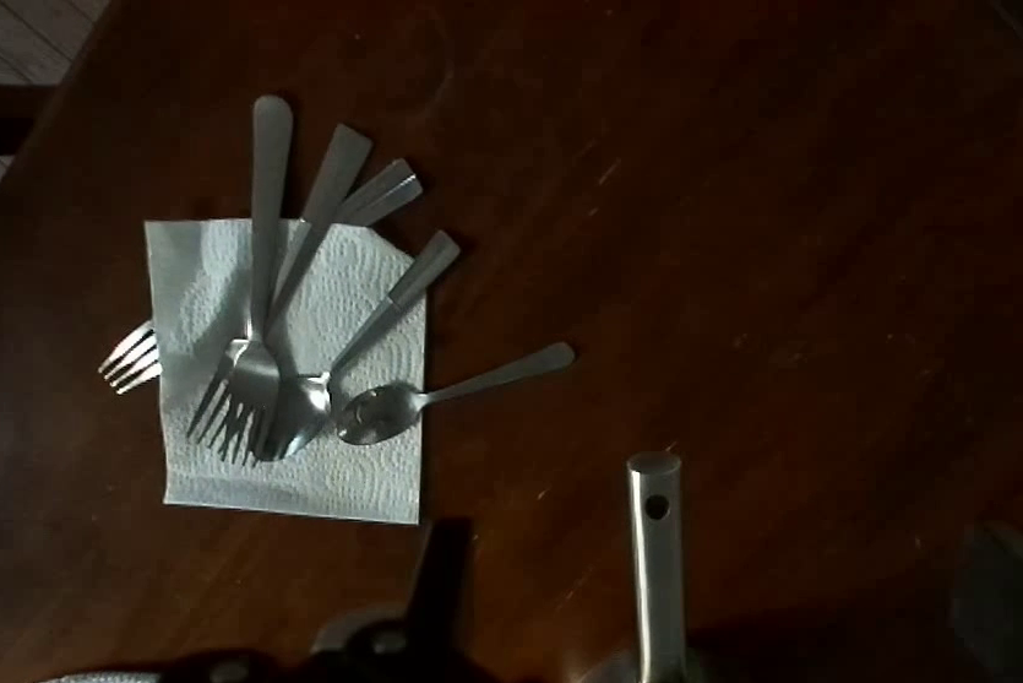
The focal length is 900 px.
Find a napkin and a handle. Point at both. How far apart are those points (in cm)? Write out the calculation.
Napkin: pixel (338, 480), depth: about 51.9 cm
Handle: pixel (550, 359), depth: about 48.7 cm
Gap across the image: about 13.9 cm
Depth gap = 51.9 - 48.7 = 3.2 cm
Distance = sqrt(gap across the image^2 + depth gap^2) = sqrt(13.9^2 + 3.2^2) = 14.3 cm
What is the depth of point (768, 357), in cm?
48.0
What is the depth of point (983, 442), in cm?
49.1
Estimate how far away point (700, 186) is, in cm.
45.0
